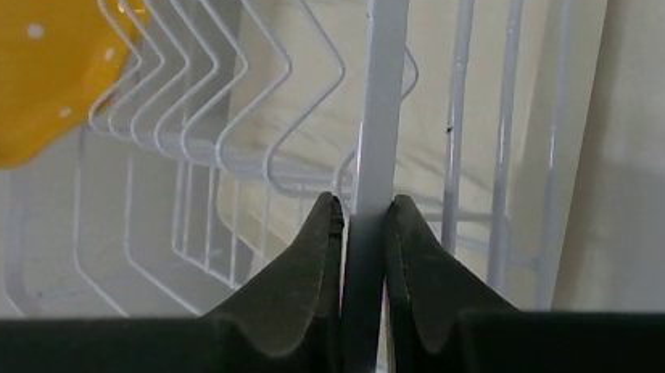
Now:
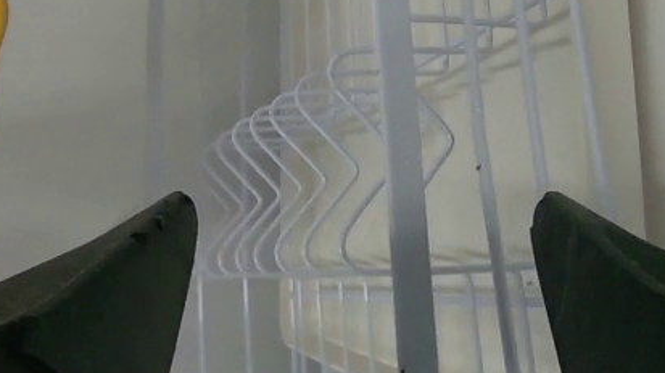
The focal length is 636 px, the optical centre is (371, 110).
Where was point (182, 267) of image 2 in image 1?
on the gripper
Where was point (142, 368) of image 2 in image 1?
on the gripper
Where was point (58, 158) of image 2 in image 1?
out of view
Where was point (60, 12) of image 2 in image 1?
out of view
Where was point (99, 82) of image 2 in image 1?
out of view
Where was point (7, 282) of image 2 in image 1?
on the gripper
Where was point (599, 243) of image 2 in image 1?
on the gripper
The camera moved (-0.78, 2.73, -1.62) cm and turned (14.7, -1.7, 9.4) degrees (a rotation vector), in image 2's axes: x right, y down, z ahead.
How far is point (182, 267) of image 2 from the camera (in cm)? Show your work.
Same point in image 1: it moves with the camera, so can't triangulate
Depth by eye ≈ 13.7 cm
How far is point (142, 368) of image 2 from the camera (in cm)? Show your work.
Same point in image 1: it moves with the camera, so can't triangulate
Depth by eye ≈ 11.2 cm
